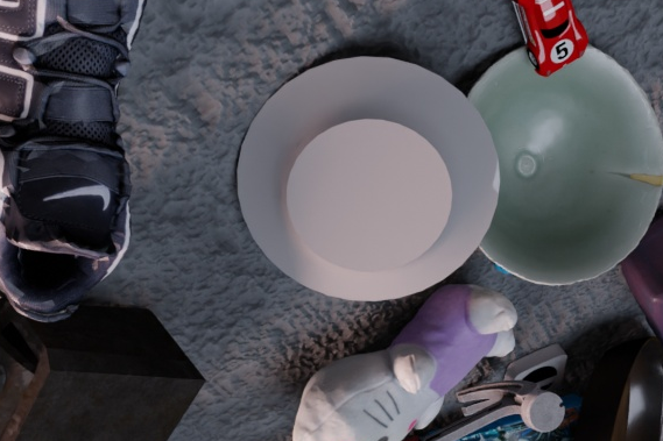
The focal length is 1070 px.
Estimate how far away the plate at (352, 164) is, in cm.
69.9
